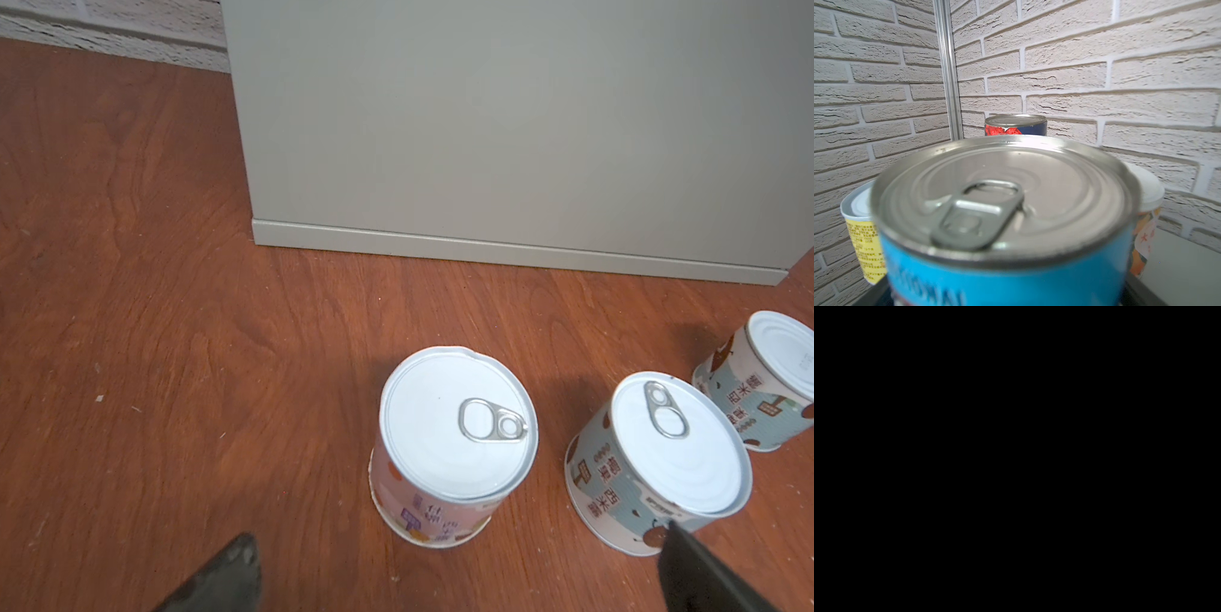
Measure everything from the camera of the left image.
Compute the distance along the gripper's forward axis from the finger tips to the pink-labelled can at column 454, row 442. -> around 7.7cm
